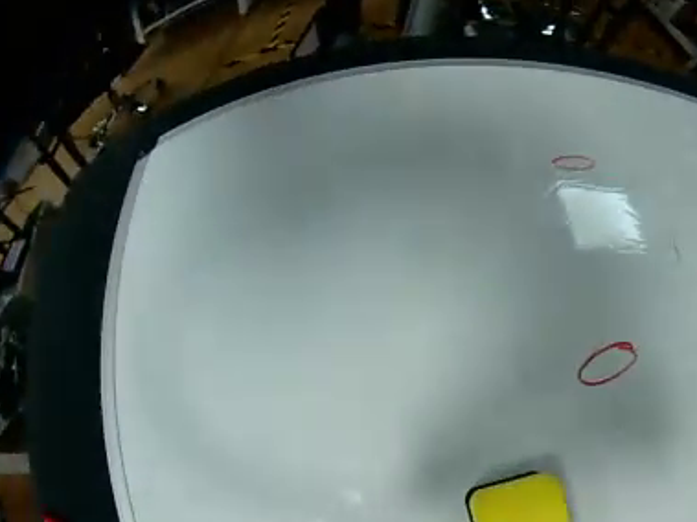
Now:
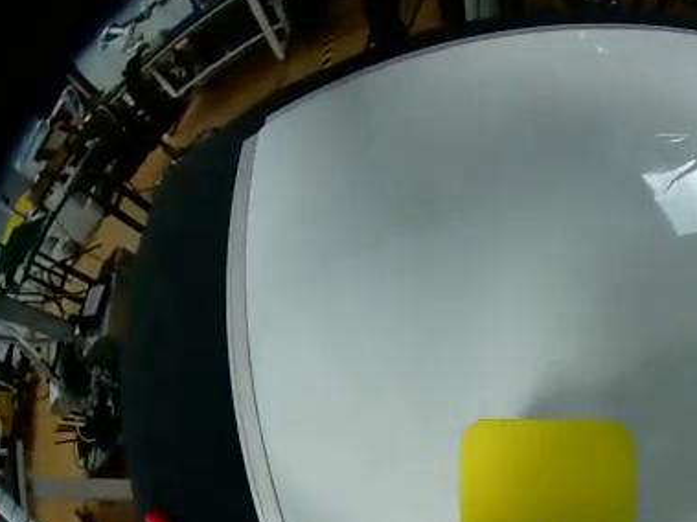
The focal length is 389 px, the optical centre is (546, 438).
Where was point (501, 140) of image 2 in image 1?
[323, 202]
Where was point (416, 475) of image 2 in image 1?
[221, 511]
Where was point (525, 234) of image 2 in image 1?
[314, 308]
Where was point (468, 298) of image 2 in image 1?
[262, 368]
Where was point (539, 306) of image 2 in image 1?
[313, 379]
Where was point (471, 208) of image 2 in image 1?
[280, 278]
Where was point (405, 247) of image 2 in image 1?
[226, 312]
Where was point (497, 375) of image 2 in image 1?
[276, 438]
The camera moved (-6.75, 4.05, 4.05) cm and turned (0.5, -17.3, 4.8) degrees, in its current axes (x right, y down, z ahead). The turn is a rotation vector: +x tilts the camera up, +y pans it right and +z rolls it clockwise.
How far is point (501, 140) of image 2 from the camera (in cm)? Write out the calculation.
Same point in image 1: (323, 202)
Lens distortion: too large to triangulate
Estimated depth ≈ 18.6 cm
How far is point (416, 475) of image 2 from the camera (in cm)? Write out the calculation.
Same point in image 1: (221, 511)
Lens distortion: too large to triangulate
Estimated depth ≈ 16.9 cm
